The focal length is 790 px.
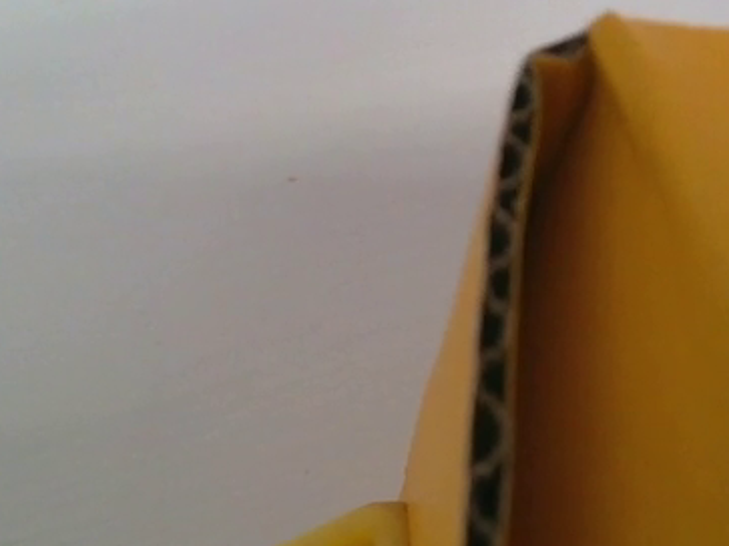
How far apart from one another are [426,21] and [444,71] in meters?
0.016

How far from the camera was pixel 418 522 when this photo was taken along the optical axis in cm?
8.4

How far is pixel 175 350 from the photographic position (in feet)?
0.457

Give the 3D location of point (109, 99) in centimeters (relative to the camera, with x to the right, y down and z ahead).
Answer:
(-5.2, -3.6, 16.4)

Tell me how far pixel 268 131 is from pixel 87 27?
0.156ft

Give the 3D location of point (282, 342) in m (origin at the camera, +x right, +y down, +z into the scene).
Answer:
(-0.014, 0.012, 0.142)

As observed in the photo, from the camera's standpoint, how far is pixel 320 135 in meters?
0.165

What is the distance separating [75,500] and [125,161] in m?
0.065

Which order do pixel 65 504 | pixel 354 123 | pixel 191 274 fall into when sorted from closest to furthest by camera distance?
pixel 65 504, pixel 191 274, pixel 354 123

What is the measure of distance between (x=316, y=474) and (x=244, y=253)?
4.4cm

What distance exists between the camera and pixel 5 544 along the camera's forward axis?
12.2 cm

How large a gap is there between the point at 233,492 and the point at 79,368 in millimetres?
34

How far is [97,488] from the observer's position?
0.417ft

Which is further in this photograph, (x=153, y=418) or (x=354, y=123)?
(x=354, y=123)

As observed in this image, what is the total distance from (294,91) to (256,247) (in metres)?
0.040

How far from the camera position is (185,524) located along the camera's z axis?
0.413ft

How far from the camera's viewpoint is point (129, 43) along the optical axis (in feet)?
0.563

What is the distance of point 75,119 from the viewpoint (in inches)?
6.32

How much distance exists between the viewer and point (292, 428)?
13.5 centimetres

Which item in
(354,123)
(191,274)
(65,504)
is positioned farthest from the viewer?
(354,123)

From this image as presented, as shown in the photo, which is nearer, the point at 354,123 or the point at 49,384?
the point at 49,384

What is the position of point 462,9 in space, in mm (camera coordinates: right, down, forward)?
(24, -64, 187)
